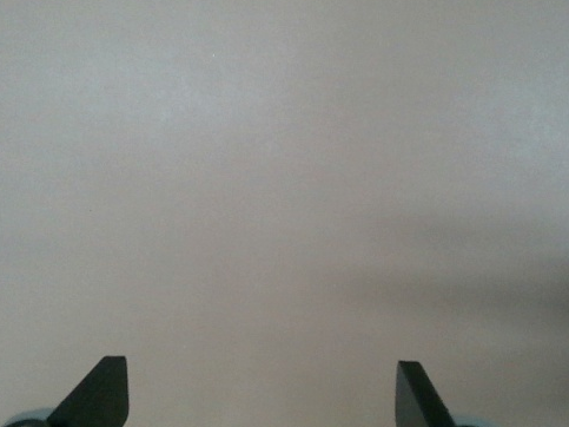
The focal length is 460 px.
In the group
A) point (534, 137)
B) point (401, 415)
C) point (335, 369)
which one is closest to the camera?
point (401, 415)

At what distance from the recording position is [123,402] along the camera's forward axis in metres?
0.15

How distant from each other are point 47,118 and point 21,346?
33.1cm

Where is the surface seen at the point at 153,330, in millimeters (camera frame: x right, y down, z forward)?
(-186, 167, 653)

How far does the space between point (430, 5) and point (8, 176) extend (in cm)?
61.0

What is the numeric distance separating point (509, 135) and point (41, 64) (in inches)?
24.72

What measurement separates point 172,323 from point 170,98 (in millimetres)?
312

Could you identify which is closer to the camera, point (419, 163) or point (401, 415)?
point (401, 415)

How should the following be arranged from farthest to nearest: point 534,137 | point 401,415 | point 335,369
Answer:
point 335,369, point 534,137, point 401,415

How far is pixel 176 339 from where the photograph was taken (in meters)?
0.65

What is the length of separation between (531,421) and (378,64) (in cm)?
54.1

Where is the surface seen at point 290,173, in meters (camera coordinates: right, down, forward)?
(0.008, -0.053, 0.613)

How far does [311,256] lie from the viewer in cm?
62.6

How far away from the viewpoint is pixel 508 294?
2.023 feet

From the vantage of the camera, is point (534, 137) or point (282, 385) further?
point (282, 385)

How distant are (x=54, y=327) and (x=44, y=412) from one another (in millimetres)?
133

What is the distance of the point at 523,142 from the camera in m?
0.59

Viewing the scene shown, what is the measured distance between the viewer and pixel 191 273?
2.095ft

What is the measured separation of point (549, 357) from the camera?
2.047ft

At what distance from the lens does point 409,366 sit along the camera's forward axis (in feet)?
0.47

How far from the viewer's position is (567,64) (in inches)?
22.66

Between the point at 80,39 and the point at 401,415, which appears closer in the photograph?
the point at 401,415

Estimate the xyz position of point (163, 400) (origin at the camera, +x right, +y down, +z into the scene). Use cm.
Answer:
(-17.7, 27.3, 66.6)
